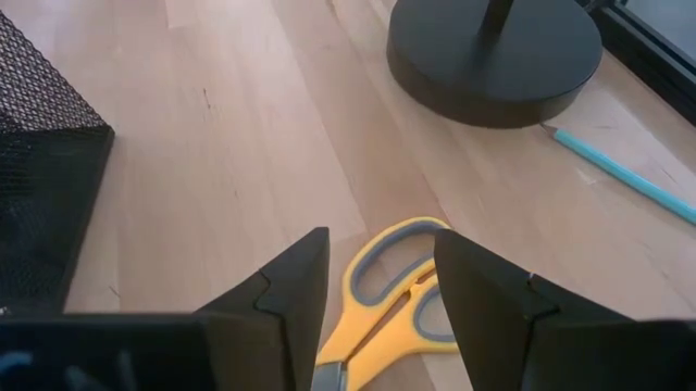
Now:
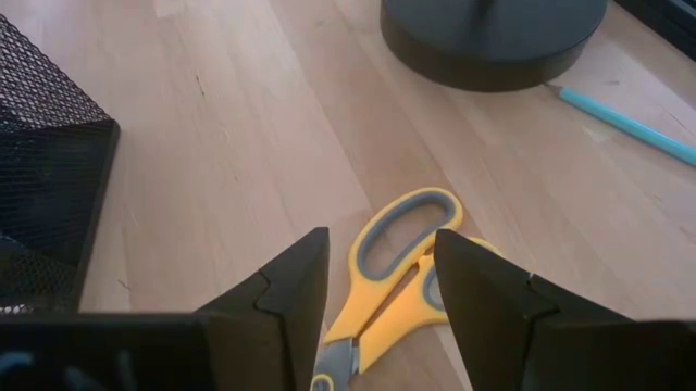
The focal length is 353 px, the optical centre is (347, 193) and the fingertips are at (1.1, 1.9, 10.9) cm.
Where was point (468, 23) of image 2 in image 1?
[471, 60]
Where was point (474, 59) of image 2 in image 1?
[475, 96]
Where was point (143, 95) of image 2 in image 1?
[144, 103]
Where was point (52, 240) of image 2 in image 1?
[39, 241]
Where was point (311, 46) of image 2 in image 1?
[318, 67]
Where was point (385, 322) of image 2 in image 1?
[375, 347]
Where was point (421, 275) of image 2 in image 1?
[412, 302]
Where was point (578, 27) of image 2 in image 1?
[574, 73]
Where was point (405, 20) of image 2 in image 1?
[411, 53]
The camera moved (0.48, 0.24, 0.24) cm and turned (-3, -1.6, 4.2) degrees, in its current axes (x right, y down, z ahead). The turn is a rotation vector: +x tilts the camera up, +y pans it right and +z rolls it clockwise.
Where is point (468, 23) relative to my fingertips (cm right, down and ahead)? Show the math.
Match in image 1: (471, 60)
Lens distortion: small
Without the rotation = (471, 60) rotated by (3, 1.6, -4.2) degrees = (474, 28)
Parallax in x = 474 - 468 = 6 px, too small to triangulate
Depth ~ 23.2 cm
Right of the camera = (x - centre x) * depth / focal length = (468 - 347) * 23.2 / 353 = 8.0 cm
Down from the camera = (y - centre y) * depth / focal length = (23 - 193) * 23.2 / 353 = -11.2 cm
From the fingertips = (right, down, depth) - fingertips = (8.0, -11.2, 23.2) - (1.1, 1.9, 10.9) = (6.9, -13.1, 12.3) cm
Between the fingers? no
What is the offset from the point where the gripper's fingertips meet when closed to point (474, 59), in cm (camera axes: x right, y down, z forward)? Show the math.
Match in image 1: (475, 96)
Lens distortion: small
Without the rotation = (475, 96) rotated by (3, 1.6, -4.2) degrees = (480, 65)
Parallax in x = 480 - 474 = 6 px, too small to triangulate
Depth ~ 21.9 cm
Right of the camera = (x - centre x) * depth / focal length = (474 - 347) * 21.9 / 353 = 7.9 cm
Down from the camera = (y - centre y) * depth / focal length = (59 - 193) * 21.9 / 353 = -8.3 cm
From the fingertips = (right, down, depth) - fingertips = (7.9, -8.3, 21.9) - (1.1, 1.9, 10.9) = (6.8, -10.2, 11.0) cm
Between the fingers? no
